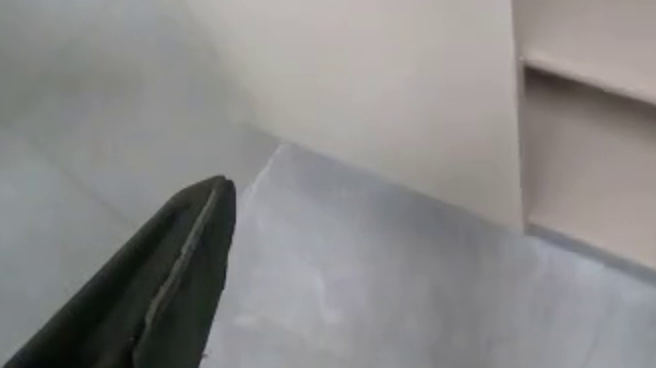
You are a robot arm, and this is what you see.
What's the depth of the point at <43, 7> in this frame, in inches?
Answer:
Around 26.3 inches.
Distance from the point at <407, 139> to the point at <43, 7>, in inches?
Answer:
They're about 14.5 inches apart.
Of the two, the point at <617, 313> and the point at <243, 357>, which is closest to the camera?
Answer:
The closer one is the point at <617, 313>.
